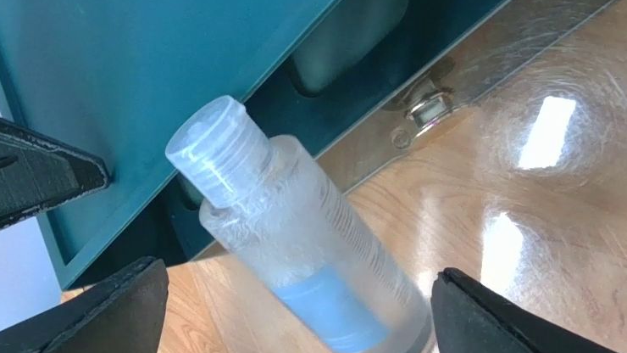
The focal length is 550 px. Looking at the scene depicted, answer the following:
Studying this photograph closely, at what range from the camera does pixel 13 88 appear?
288 millimetres

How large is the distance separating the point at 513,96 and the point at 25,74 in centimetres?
24.8

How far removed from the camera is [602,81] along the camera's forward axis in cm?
25.3

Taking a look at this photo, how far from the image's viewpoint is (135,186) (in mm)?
219

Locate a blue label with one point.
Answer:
[335,314]

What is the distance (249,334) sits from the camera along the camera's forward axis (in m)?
0.42

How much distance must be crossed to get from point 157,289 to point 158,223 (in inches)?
7.39

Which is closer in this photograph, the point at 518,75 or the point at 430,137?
the point at 518,75

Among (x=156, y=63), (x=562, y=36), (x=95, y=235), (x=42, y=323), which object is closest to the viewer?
(x=42, y=323)

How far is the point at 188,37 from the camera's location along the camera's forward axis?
0.19 m

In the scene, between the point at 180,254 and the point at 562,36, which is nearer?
the point at 562,36

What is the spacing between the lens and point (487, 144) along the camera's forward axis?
28.9 cm

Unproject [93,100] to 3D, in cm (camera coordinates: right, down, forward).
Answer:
(-9.6, -3.3, 23.6)

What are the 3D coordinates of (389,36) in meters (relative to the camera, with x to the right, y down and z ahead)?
(0.031, -0.056, 0.228)

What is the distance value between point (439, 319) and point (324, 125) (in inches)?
5.12

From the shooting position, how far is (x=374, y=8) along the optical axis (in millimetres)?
229

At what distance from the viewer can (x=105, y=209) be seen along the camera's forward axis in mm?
236

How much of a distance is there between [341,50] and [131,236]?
0.520 feet
